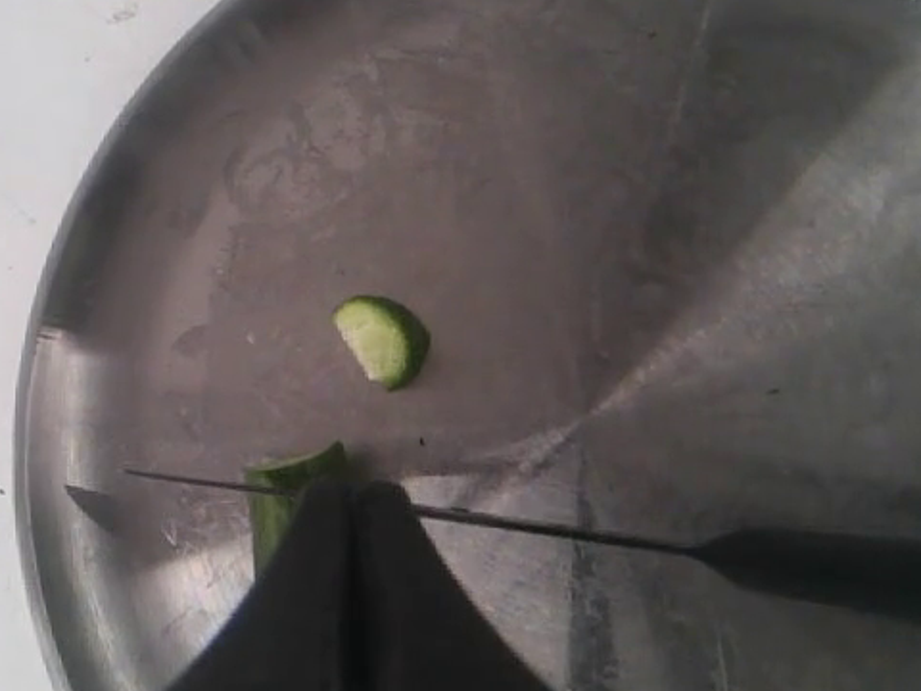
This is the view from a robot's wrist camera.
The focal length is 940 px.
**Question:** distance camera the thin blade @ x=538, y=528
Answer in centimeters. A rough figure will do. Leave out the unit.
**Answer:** 21

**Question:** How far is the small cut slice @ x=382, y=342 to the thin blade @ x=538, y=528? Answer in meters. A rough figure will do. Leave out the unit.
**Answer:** 0.05

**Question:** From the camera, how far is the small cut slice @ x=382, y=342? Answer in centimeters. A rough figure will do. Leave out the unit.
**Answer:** 22

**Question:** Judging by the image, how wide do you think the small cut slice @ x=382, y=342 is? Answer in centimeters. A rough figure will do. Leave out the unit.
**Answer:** 2

